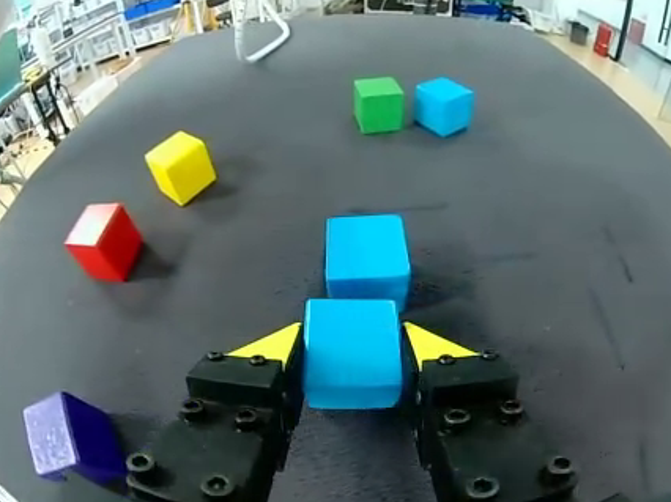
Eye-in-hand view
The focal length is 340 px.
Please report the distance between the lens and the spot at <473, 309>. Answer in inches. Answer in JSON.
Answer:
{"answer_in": 5.3}
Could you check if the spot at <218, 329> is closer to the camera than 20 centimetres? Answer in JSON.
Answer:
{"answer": true}
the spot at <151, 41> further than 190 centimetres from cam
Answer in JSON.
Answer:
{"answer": true}
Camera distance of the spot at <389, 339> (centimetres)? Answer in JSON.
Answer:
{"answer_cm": 9.7}
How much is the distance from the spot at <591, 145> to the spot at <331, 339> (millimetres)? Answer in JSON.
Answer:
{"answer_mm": 256}
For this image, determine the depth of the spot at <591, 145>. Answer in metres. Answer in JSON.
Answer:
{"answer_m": 0.202}
